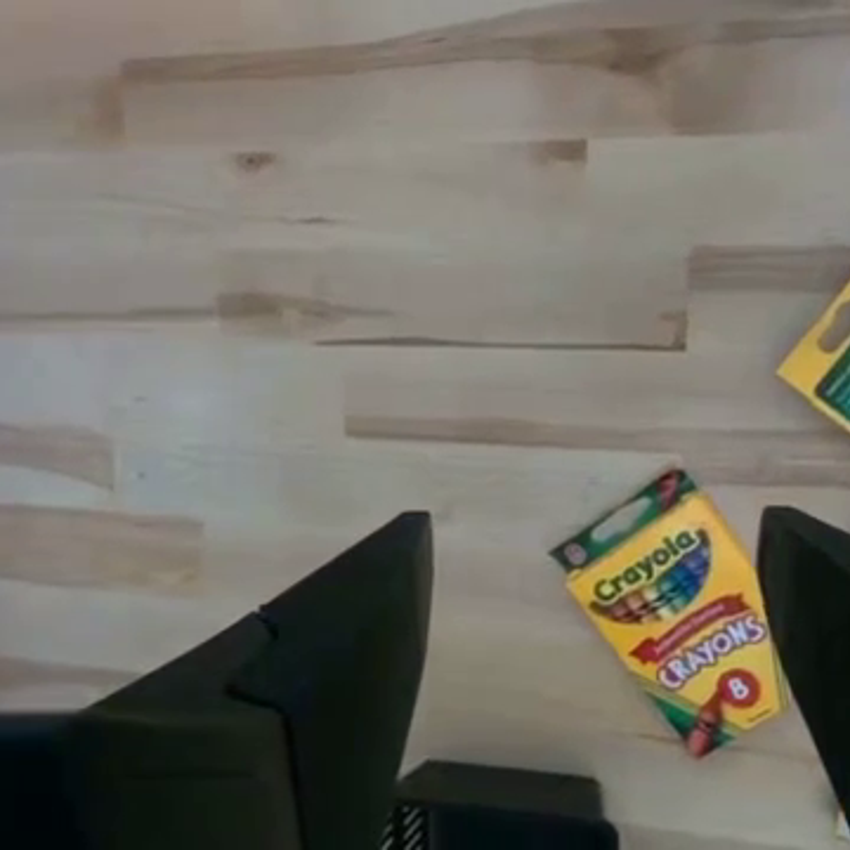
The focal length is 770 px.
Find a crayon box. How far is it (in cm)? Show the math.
Position in the image: (662, 582)
Endpoints: (614, 510), (761, 721)
Size in the image = √((761 − 614)² + (721 − 510)²) = 257 px
Real size ≈ 11.0 cm
Depth = focal length × real size ÷ size in the image = 770 × 11.0 ÷ 257 = 33.0 cm
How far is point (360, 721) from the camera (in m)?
0.075
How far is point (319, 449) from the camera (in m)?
0.368
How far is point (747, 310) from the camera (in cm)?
31.9
